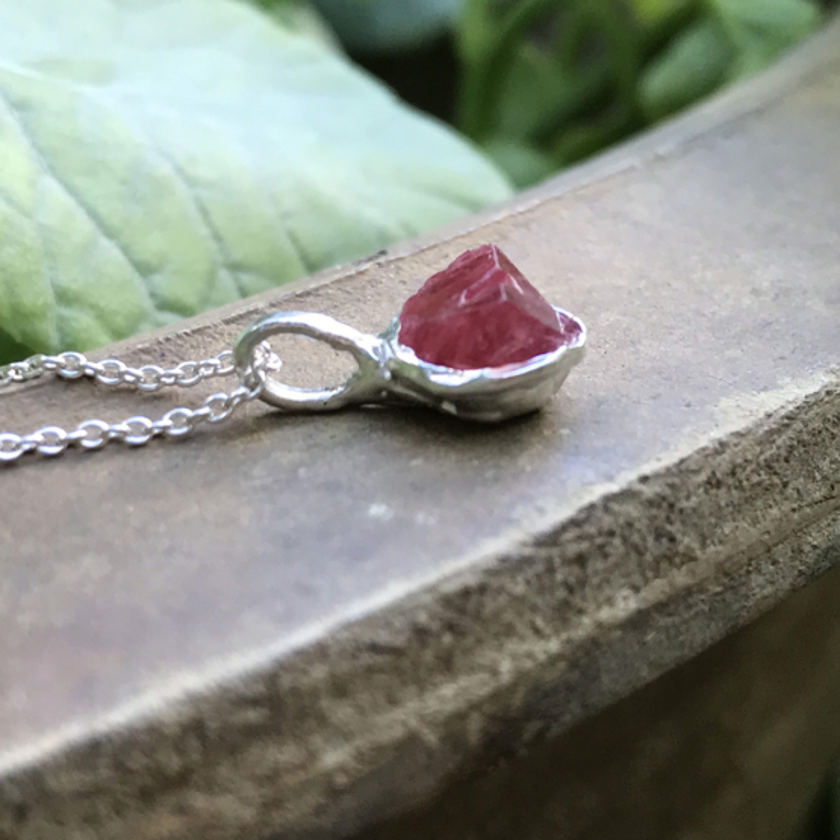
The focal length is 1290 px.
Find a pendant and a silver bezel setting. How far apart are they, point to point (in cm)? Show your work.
Pendant: pixel (439, 345), depth ≈ 5.9 cm
Silver bezel setting: pixel (409, 371), depth ≈ 5.9 cm
Difference in the image plane ≈ 0.2 cm
Depth difference = 5.9 − 5.9 = 0.0 cm
Distance = √(difference in the image plane² + depth difference²) = √(0.2² + 0.0²) = 0.2 cm
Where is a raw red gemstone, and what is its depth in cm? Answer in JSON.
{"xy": [482, 315], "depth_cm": 5.8}
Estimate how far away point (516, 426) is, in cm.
5.9
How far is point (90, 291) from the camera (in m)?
0.066
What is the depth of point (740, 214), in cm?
7.5
